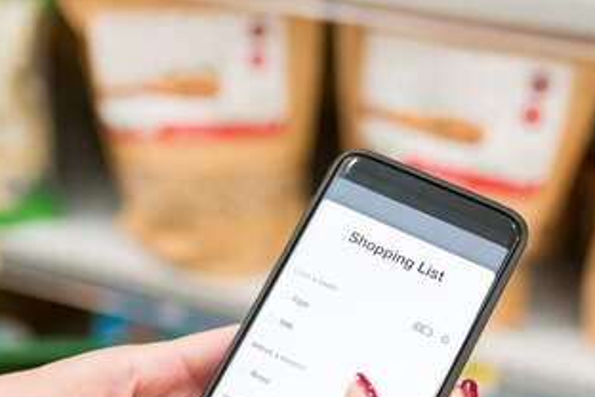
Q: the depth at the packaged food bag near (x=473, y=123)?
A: 113.2 centimeters
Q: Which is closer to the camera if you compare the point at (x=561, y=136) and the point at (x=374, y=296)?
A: the point at (x=374, y=296)
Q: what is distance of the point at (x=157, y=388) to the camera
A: 97.6 centimeters
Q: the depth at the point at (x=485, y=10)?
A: 106.3 centimeters
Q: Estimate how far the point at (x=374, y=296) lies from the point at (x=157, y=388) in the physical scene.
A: 14.5 centimeters
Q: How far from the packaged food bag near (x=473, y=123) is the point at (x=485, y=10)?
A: 9.3 centimeters
